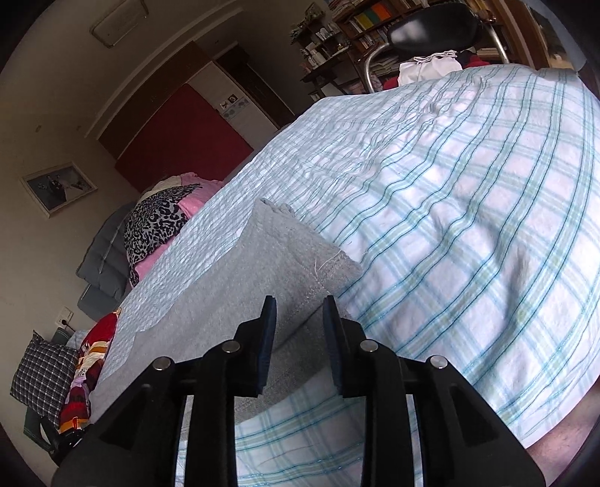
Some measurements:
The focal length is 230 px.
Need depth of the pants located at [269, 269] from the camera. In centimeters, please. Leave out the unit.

21.3

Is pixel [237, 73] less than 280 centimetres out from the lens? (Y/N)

N

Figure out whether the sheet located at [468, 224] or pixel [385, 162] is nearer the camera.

sheet located at [468, 224]

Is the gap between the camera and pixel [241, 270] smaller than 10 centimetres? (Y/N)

N

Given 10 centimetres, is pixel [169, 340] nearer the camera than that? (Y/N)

N

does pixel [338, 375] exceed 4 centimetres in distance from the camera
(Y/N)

Y

